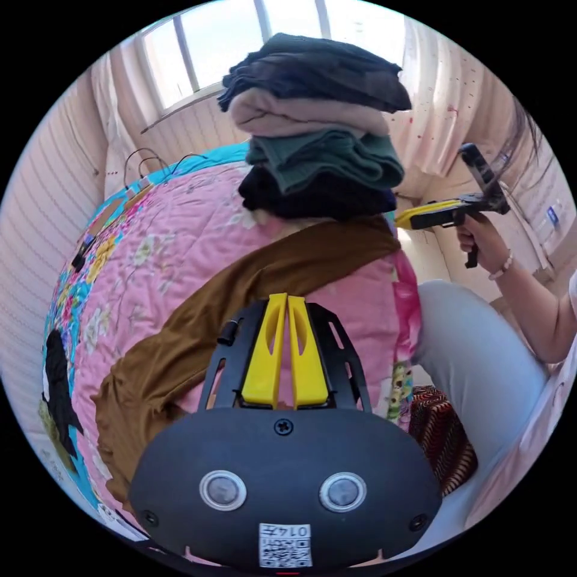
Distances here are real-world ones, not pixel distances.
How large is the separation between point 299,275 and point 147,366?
0.309 meters

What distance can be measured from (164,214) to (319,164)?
46.7 cm

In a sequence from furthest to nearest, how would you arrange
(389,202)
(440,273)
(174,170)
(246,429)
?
(440,273) → (174,170) → (389,202) → (246,429)

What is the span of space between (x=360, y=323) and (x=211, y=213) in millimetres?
395

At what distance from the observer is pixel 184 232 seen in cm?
34.1

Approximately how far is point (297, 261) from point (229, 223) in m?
0.182

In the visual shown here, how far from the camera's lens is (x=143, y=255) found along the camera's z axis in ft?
1.081

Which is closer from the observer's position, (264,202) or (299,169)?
(299,169)

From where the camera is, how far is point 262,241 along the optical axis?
29.1 cm

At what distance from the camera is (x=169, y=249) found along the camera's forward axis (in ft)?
1.066

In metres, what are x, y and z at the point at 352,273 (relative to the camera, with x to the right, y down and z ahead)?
(0.097, -0.035, 0.255)

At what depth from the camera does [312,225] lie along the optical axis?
0.963ft

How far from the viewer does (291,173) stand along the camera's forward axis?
21.2 cm

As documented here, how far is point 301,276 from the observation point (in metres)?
0.254

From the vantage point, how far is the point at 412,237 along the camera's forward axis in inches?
37.49

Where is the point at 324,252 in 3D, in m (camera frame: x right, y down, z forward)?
(0.055, -0.069, 0.267)

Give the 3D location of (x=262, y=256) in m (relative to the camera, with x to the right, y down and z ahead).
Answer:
(-0.047, -0.065, 0.276)

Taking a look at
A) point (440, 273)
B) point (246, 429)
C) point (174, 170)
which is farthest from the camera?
point (440, 273)

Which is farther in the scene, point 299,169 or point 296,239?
point 296,239

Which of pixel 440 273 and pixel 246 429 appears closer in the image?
pixel 246 429

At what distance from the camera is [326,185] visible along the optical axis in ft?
0.732

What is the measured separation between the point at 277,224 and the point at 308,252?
91 millimetres

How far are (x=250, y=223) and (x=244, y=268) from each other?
112 mm
